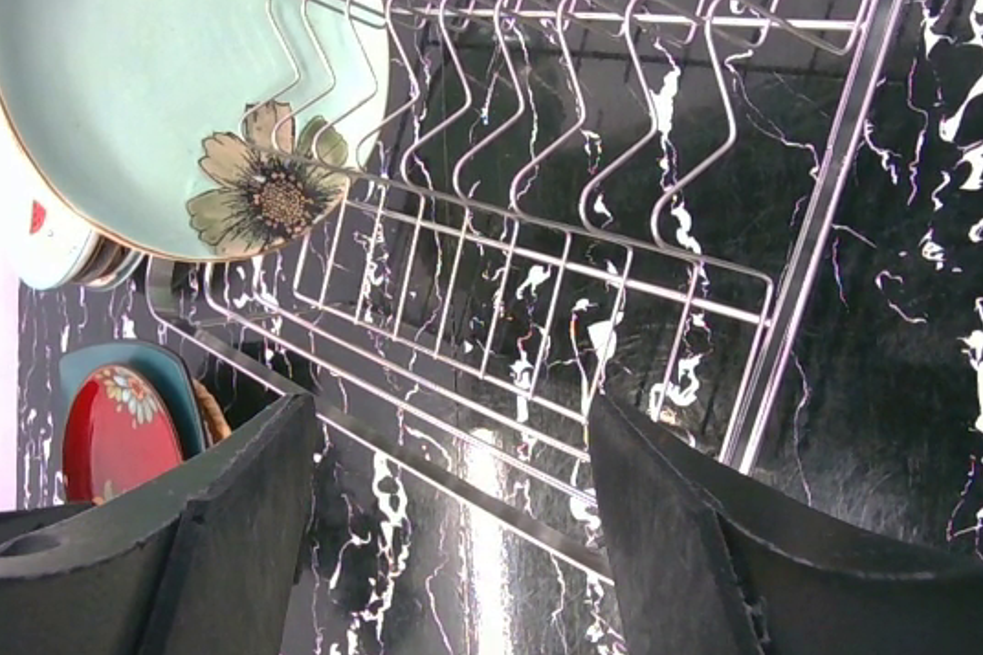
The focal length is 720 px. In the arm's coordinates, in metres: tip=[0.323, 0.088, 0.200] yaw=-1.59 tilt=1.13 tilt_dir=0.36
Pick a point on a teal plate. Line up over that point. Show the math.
Teal plate: at (154, 362)
Going straight down, the gripper lands at: (742, 404)
Error right in the image ~ -0.357 m
Error up in the image ~ 0.032 m
Image right, in the arm's axes = (cos(yaw), sin(yaw)) = (cos(-1.59), sin(-1.59)) = (-0.019, -1.000)
Image up, in the arm's axes = (-sin(yaw), cos(yaw)) = (1.000, -0.019)
Move = error right * image right + error up * image up = -0.357 * (-0.019, -1.000) + 0.032 * (1.000, -0.019) = (0.039, 0.356) m
New position = tip + move = (0.323, 0.088) + (0.039, 0.356) = (0.362, 0.444) m
Distance to move = sqrt(0.039**2 + 0.356**2) = 0.358 m
Lined up already (within 0.02 m)? 0.358 >= 0.02, so no
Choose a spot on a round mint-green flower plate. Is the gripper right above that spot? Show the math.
Round mint-green flower plate: at (154, 99)
Going straight down, the gripper lands at: (742, 404)
Error right in the image ~ -0.215 m
Error up in the image ~ 0.145 m
Image right, in the arm's axes = (cos(yaw), sin(yaw)) = (cos(-1.59), sin(-1.59)) = (-0.019, -1.000)
Image up, in the arm's axes = (-sin(yaw), cos(yaw)) = (1.000, -0.019)
Move = error right * image right + error up * image up = -0.215 * (-0.019, -1.000) + 0.145 * (1.000, -0.019) = (0.149, 0.212) m
New position = tip + move = (0.323, 0.088) + (0.149, 0.212) = (0.472, 0.300) m
Distance to move = sqrt(0.149**2 + 0.212**2) = 0.259 m
Lined up (within 0.02 m)? 0.259 >= 0.02, so no
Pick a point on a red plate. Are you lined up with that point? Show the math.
Red plate: at (118, 435)
Going straight down, the gripper lands at: (742, 404)
Error right in the image ~ -0.422 m
Error up in the image ~ -0.017 m
Image right, in the arm's axes = (cos(yaw), sin(yaw)) = (cos(-1.59), sin(-1.59)) = (-0.019, -1.000)
Image up, in the arm's axes = (-sin(yaw), cos(yaw)) = (1.000, -0.019)
Move = error right * image right + error up * image up = -0.422 * (-0.019, -1.000) + (-0.017) * (1.000, -0.019) = (-0.009, 0.422) m
New position = tip + move = (0.323, 0.088) + (-0.009, 0.422) = (0.314, 0.510) m
Distance to move = sqrt((-0.009)**2 + 0.422**2) = 0.422 m
Lined up (within 0.02 m)? 0.422 >= 0.02, so no
